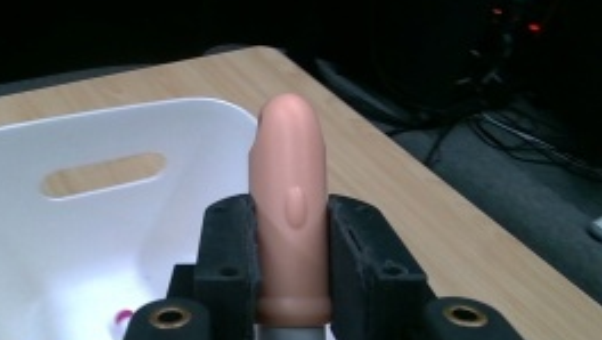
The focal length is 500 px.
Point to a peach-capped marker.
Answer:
[288, 201]

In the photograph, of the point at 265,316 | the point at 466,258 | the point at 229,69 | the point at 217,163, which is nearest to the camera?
the point at 265,316

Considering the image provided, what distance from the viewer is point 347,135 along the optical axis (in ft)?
1.94

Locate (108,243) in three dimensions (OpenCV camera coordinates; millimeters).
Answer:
(-142, 54, 350)

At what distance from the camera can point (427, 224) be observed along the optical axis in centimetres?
50.2

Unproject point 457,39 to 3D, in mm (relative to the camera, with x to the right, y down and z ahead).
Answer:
(489, -410, 1661)

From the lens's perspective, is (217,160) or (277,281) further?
(217,160)

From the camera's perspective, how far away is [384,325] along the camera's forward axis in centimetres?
7.6

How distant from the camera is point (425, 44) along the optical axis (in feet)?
5.57

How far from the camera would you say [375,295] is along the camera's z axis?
75 millimetres

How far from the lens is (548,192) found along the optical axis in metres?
1.76

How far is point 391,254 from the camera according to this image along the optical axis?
82 millimetres

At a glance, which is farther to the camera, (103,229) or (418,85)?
(418,85)

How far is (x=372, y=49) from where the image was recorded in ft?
5.79

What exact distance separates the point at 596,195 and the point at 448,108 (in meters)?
0.58

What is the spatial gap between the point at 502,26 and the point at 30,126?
1.87 metres

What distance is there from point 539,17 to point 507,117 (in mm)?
384

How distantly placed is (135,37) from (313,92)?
2.123ft
